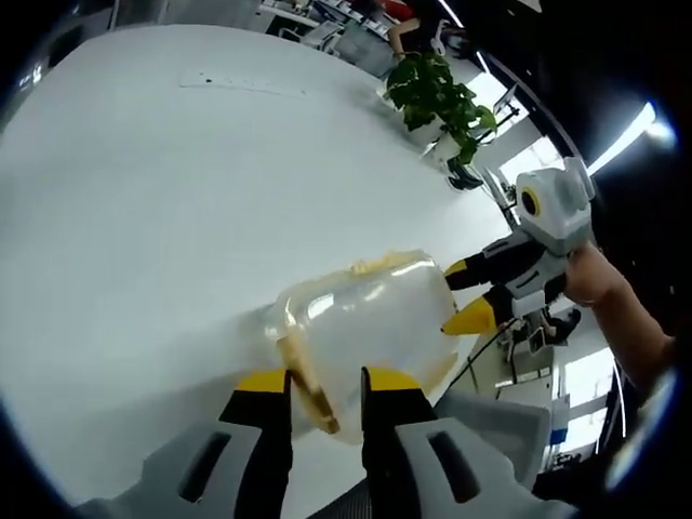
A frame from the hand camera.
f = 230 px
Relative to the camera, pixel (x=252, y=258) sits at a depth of 19.9 cm.
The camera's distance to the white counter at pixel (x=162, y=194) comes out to 16.4 cm.
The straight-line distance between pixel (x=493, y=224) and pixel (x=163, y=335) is 121.1 cm.
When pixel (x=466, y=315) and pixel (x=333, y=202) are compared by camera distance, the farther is pixel (x=333, y=202).
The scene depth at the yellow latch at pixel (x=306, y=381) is 10.9 cm.
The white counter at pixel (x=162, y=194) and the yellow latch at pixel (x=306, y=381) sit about 20.6 cm from each other.
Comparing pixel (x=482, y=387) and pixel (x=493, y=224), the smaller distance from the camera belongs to pixel (x=493, y=224).
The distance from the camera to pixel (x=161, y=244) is 15.2 cm.
